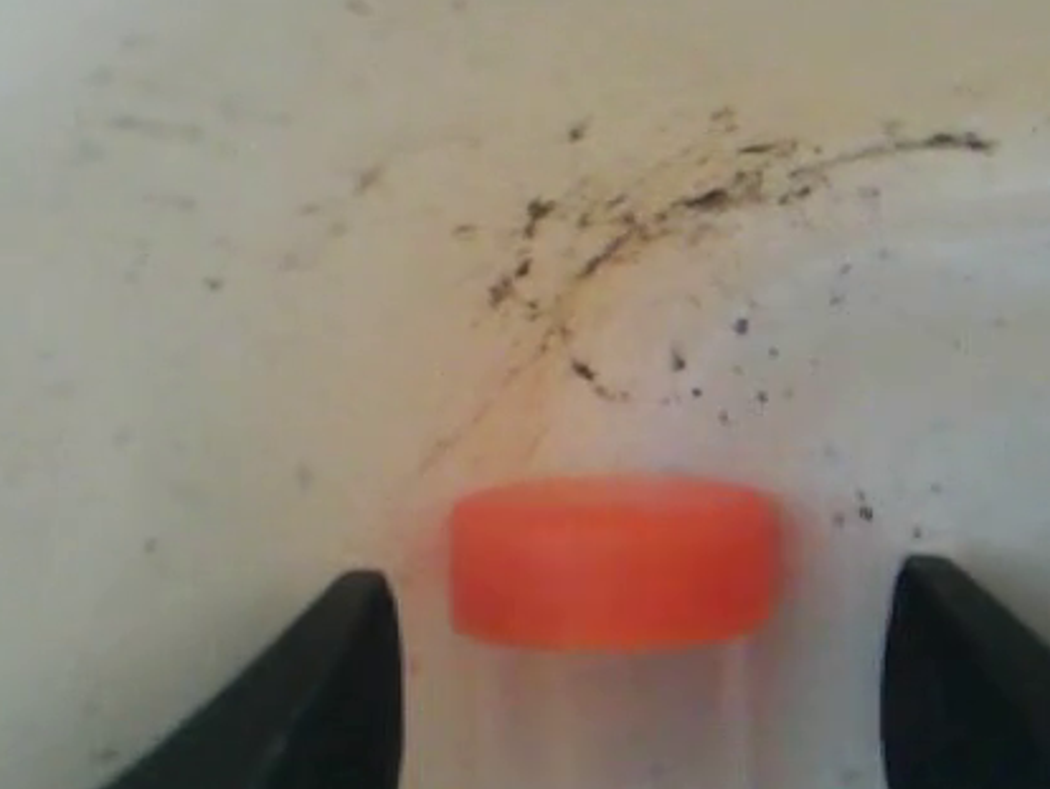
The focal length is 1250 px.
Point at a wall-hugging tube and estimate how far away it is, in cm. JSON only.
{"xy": [609, 597], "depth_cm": 11.0}
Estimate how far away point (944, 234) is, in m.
0.118
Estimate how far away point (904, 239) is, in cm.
12.0
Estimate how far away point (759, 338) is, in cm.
12.5
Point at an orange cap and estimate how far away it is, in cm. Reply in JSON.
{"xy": [564, 564], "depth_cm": 11.1}
